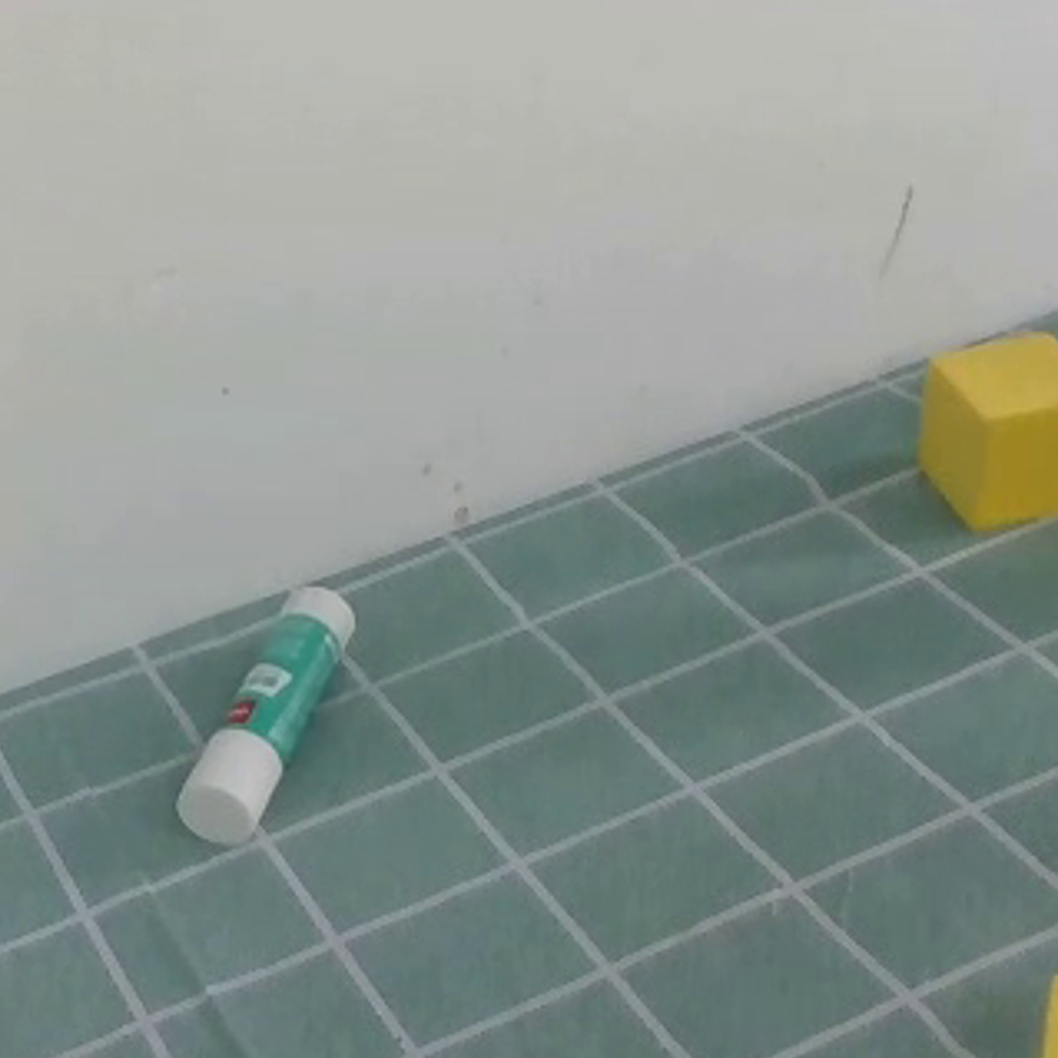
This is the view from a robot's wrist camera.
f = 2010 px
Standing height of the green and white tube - 0.020m
